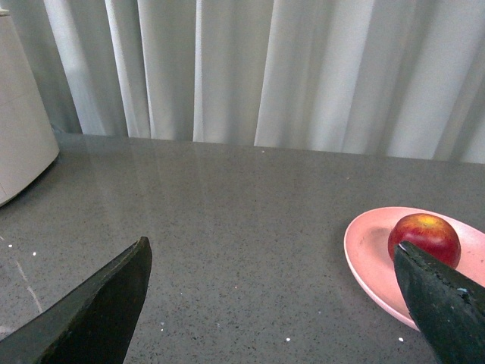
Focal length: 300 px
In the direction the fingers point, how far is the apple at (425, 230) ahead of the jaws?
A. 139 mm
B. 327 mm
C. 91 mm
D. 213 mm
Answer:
D
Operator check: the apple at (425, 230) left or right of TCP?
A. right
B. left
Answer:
A
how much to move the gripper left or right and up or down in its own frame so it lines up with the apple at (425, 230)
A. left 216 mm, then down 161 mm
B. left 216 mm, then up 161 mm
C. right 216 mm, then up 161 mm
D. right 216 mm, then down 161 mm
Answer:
D
